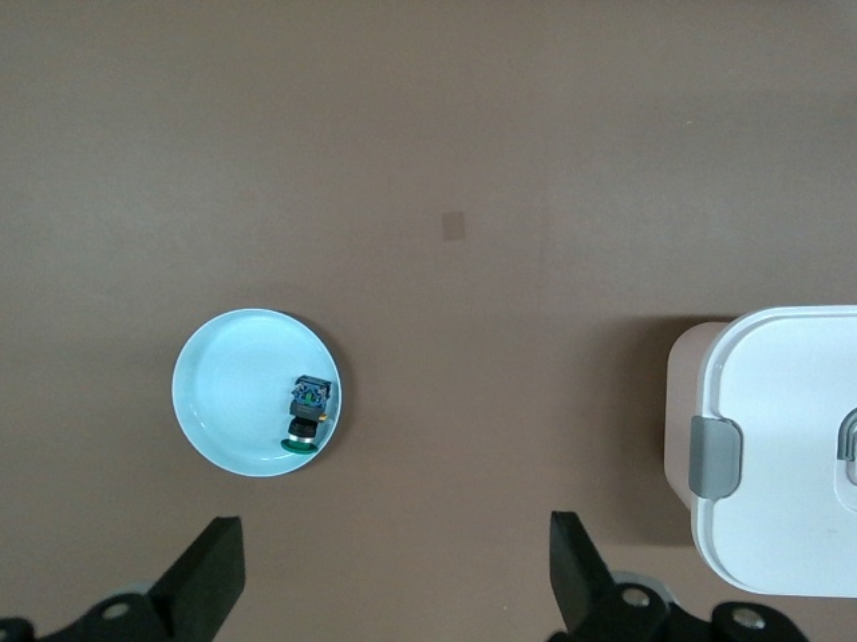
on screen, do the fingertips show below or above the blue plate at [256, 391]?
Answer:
In the image, the fingertips are below the blue plate at [256, 391].
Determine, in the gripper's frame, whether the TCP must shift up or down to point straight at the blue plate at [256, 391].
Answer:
Move the gripper down.
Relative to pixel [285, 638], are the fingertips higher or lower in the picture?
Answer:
The fingertips are higher in the picture.
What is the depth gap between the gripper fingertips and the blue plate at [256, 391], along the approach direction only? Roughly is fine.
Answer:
About 404 mm, forward only.
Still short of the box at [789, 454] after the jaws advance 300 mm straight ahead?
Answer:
Nope.
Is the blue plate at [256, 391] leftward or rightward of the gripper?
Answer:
That's left.
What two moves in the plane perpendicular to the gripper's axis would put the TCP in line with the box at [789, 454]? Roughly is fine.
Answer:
It's 290 mm right and 59 mm down in the gripper's frame.
